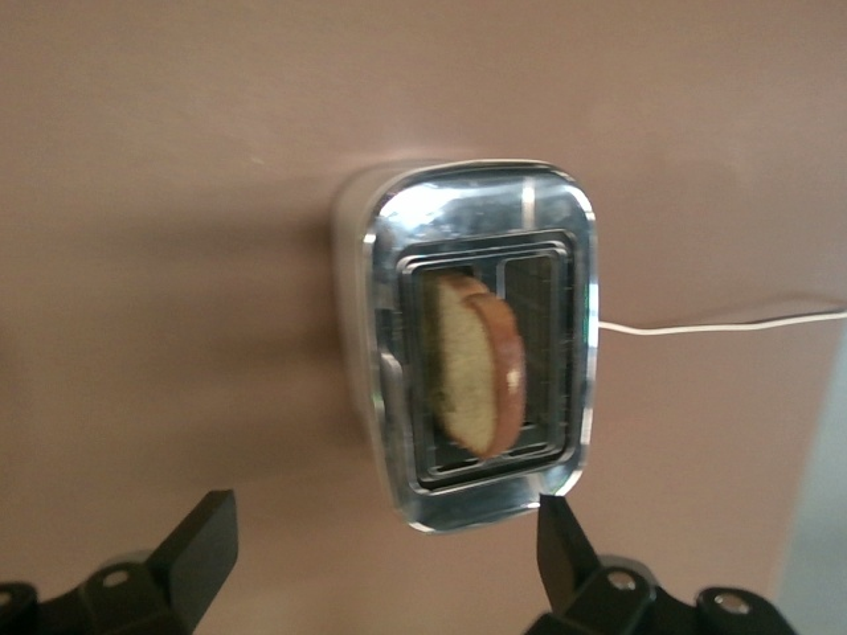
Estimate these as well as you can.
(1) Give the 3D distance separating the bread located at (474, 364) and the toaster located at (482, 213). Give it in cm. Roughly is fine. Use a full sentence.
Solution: Measured point to point, the bread located at (474, 364) and the toaster located at (482, 213) are 9 centimetres apart.
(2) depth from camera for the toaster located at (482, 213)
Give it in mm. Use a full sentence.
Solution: The toaster located at (482, 213) sits 300 millimetres from the camera.
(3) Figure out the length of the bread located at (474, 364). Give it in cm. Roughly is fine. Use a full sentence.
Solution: The physical length of the bread located at (474, 364) comes to roughly 11 centimetres.
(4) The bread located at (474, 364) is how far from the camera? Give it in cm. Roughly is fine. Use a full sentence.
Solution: From where the picture was taken, the bread located at (474, 364) is about 29 centimetres away.
